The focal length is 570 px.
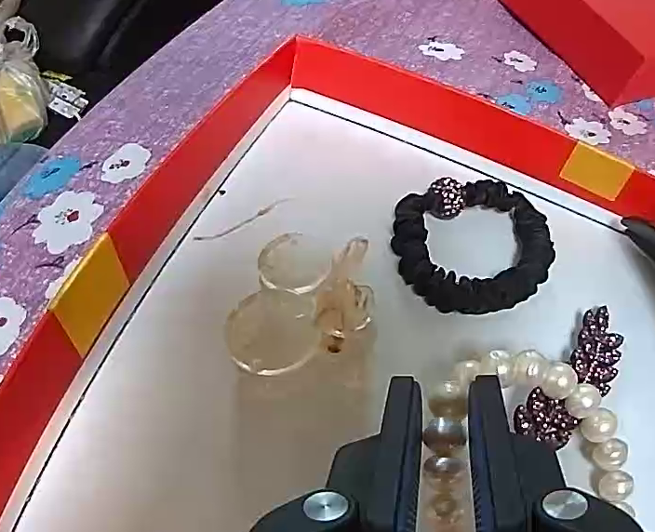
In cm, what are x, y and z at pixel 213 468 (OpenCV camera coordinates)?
(-2.9, 4.9, 13.2)

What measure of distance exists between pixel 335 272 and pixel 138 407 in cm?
6.3

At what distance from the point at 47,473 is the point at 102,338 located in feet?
0.13

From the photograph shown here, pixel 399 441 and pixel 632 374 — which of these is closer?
pixel 399 441

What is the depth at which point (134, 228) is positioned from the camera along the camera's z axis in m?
0.15

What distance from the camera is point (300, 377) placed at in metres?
0.15

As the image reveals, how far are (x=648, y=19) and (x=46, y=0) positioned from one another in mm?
761

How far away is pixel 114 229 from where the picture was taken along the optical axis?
0.14 metres

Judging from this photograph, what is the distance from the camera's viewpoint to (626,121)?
0.843 ft

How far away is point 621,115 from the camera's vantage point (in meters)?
0.26

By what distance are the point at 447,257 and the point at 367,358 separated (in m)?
0.05

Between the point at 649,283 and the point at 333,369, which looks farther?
the point at 649,283

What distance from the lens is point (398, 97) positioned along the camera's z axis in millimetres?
204

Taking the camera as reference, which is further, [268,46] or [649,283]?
[268,46]

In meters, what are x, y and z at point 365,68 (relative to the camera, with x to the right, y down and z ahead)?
(0.012, -0.072, 0.201)

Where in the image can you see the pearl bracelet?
(578,406)

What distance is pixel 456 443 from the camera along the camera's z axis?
0.12 metres

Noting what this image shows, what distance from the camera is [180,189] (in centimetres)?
16.4
